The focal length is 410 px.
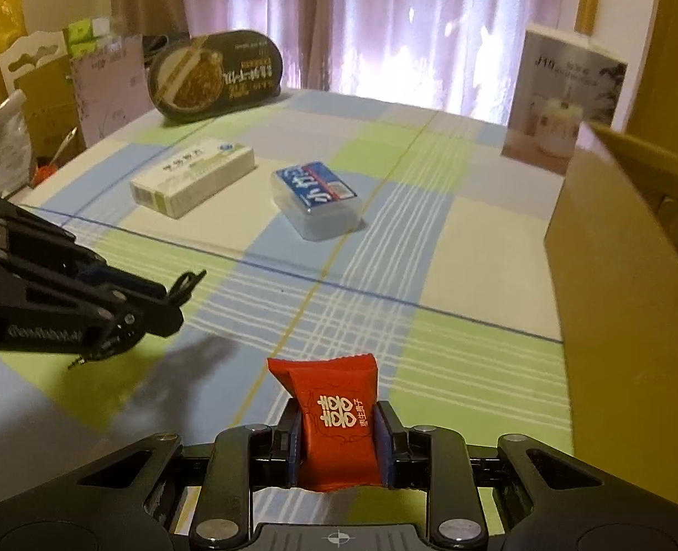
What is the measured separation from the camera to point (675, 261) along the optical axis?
5.39 inches

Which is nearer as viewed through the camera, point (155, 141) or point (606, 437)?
point (606, 437)

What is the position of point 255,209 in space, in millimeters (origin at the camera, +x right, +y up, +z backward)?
(-79, 64, -388)

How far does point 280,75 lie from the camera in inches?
23.92

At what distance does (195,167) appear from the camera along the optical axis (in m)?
0.401

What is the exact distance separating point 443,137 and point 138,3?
174.0 centimetres

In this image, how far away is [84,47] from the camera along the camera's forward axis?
1.096 m

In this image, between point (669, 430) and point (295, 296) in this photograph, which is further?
point (295, 296)

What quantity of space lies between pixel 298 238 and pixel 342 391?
9.03 inches

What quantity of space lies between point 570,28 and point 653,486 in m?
1.156

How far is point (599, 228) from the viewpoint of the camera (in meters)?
0.232

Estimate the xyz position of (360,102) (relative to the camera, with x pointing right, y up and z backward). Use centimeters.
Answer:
(3.5, 28.6, -64.4)

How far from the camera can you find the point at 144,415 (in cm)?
21.7

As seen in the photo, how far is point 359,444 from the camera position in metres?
0.124

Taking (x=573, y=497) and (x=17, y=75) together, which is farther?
(x=17, y=75)

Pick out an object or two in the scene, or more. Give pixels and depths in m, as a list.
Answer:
- open cardboard box [632,283]: 0.177 m
- red candy packet [339,415]: 0.131 m

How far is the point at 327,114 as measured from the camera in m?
0.591

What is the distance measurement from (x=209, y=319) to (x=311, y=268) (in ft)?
0.292
